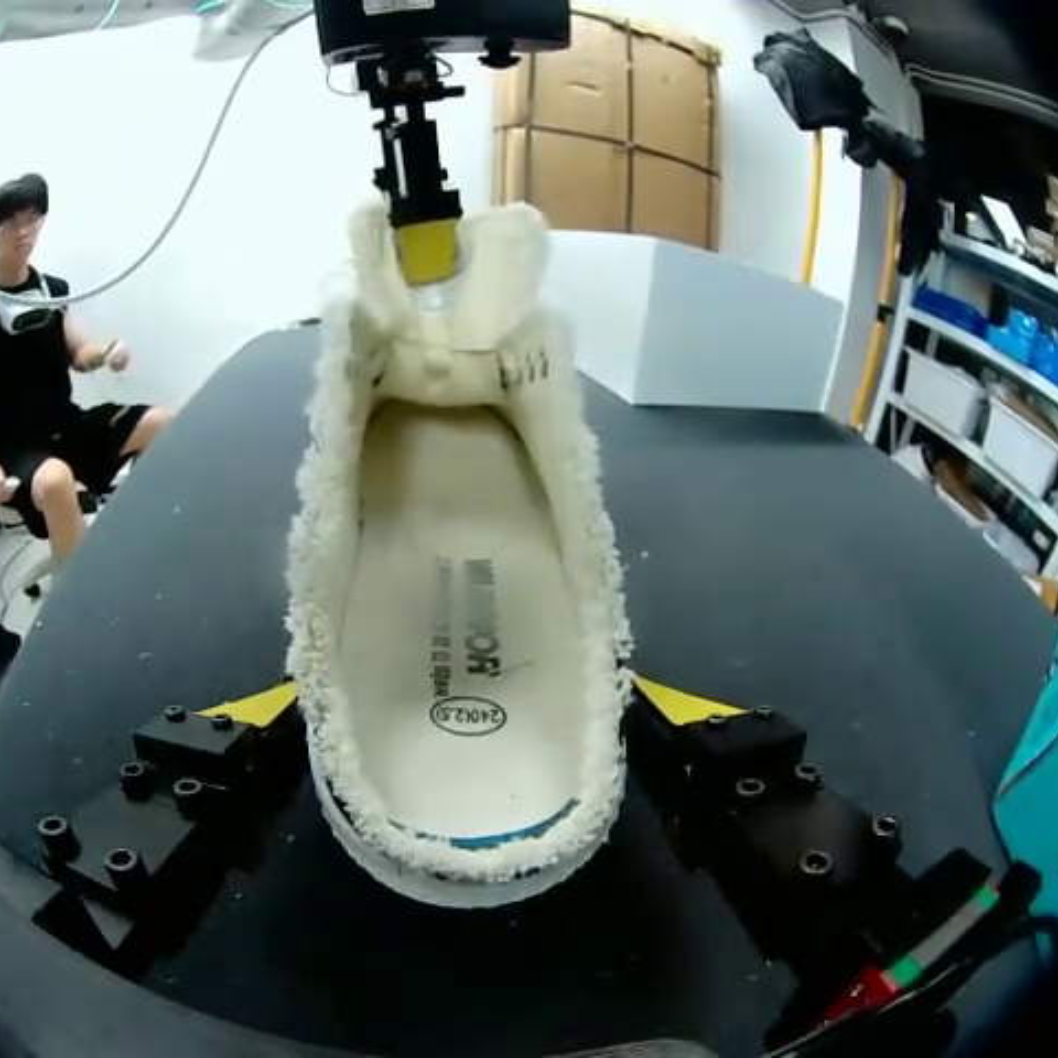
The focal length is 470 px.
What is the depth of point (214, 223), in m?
1.074
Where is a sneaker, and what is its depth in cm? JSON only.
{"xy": [459, 627], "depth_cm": 12.3}
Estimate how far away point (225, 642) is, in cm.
14.4
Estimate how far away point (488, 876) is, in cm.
6.5
